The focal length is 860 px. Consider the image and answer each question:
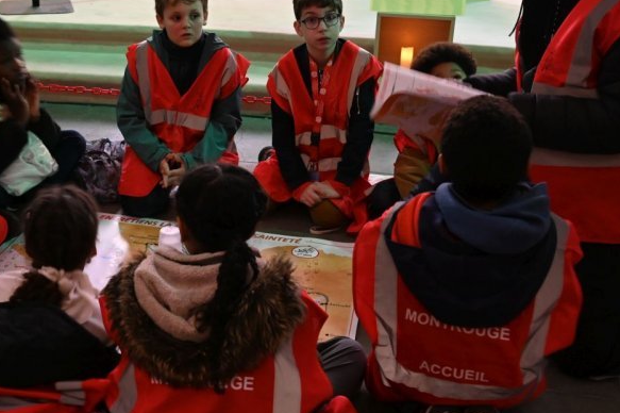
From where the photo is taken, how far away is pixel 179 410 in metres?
2.00

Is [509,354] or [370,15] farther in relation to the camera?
[370,15]

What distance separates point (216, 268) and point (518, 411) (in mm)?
1301

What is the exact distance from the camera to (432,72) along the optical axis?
3789 millimetres

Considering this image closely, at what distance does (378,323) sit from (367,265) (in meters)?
0.17

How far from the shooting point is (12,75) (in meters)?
3.48

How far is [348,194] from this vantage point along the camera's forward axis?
385cm

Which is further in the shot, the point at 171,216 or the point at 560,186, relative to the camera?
the point at 171,216

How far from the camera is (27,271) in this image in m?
2.09

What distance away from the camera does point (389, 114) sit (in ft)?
9.24

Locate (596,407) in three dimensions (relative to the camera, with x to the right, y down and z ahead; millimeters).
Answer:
(886, 623, 2835)

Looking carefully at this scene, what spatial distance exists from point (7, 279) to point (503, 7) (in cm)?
520

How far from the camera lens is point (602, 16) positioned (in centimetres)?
259

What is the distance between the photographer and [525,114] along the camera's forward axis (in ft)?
8.71

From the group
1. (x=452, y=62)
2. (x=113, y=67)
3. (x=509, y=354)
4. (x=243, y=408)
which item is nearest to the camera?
(x=243, y=408)

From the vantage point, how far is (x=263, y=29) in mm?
5783

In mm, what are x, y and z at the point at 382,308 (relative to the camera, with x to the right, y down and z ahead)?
(196, 280, 2435)

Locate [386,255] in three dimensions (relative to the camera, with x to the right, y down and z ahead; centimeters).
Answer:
(20, 13, 238)

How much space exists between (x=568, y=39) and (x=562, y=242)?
0.67 metres

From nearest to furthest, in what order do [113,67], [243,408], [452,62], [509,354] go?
[243,408]
[509,354]
[452,62]
[113,67]

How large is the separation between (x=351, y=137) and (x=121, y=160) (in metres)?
1.14

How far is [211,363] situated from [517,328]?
0.88 meters

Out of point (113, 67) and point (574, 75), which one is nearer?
point (574, 75)
